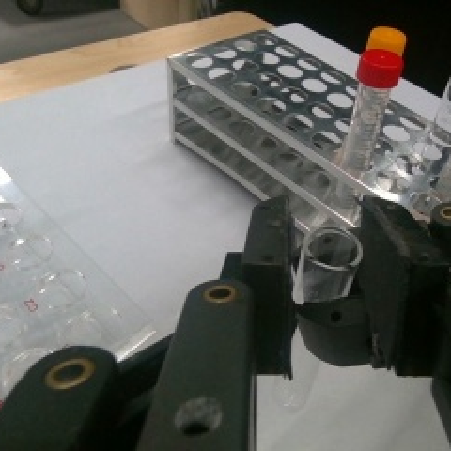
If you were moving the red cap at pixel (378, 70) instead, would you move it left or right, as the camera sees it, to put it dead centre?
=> Left.
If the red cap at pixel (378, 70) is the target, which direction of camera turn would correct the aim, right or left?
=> Right.
